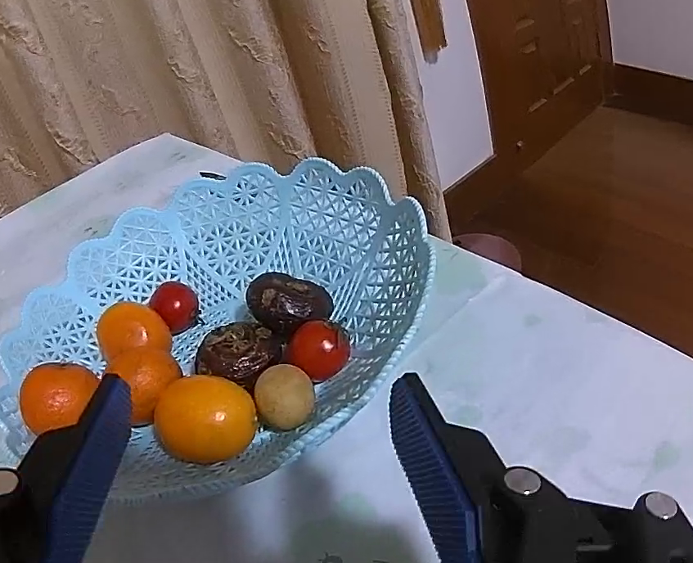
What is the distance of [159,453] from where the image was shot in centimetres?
20.2

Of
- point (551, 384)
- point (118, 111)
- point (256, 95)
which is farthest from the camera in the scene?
point (256, 95)

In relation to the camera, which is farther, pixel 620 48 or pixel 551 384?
pixel 620 48

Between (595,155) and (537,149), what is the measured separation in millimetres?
266

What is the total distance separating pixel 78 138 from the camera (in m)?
0.656

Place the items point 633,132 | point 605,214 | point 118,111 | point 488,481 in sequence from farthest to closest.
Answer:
point 633,132
point 605,214
point 118,111
point 488,481

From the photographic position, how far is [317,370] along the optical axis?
0.216 metres

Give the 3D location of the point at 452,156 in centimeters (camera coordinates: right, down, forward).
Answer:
(31.9, -35.8, 142.5)

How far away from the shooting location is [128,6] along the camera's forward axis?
26.77 inches

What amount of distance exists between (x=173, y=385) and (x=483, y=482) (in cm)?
15.2

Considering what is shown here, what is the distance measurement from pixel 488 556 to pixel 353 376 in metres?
0.145

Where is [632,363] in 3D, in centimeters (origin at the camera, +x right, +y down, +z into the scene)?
(12.7, 3.7, 19.4)

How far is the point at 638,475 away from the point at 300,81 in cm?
90.6

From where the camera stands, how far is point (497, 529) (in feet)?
0.246

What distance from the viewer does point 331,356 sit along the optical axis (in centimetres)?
21.6

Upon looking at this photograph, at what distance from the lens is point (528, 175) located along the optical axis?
1.733 meters

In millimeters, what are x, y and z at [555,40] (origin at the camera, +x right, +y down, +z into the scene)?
(813, -864, 1607)

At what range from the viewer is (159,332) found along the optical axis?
9.59 inches

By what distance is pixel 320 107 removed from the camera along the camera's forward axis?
93.6 cm

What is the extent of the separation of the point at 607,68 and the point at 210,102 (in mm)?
1975

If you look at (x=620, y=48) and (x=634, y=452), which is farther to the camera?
(x=620, y=48)

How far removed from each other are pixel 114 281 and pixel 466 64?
52.04 inches

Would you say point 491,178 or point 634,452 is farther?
point 491,178
